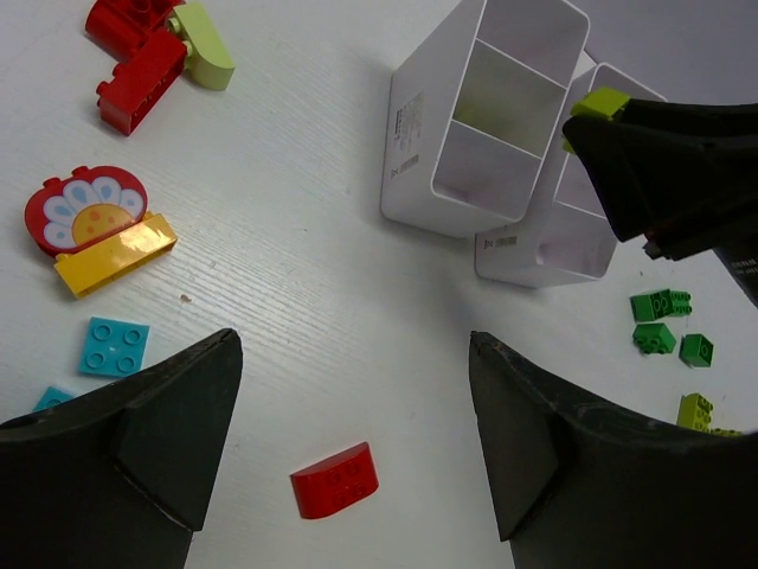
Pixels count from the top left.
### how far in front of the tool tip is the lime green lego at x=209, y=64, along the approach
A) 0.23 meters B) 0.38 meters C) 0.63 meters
A) 0.23 meters

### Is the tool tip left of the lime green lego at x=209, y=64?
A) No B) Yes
A) No

